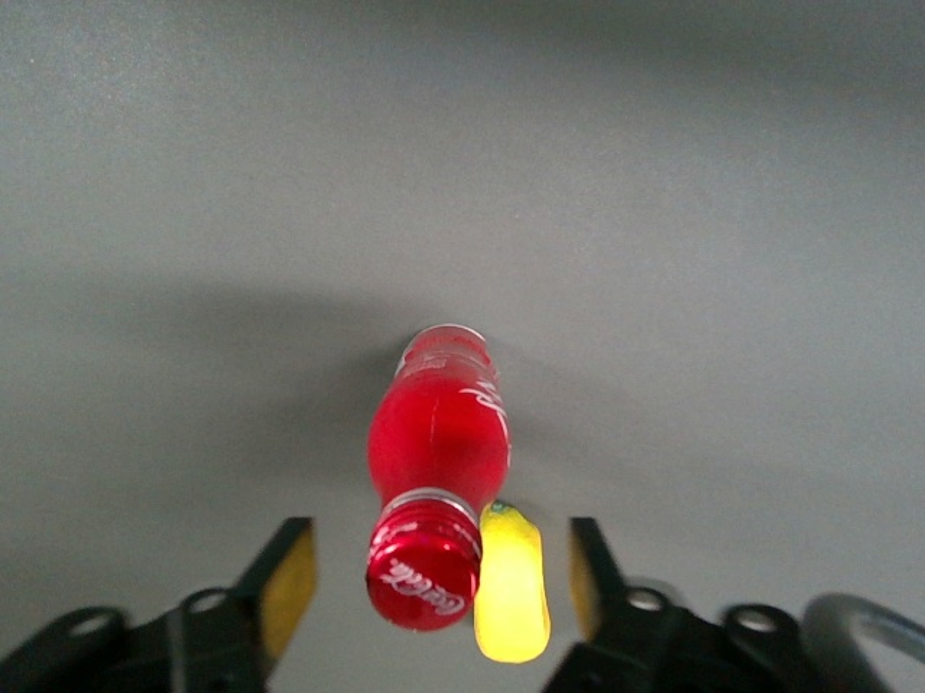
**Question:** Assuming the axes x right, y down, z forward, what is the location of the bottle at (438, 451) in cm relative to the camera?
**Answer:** (-0.9, 3.0, 15.9)

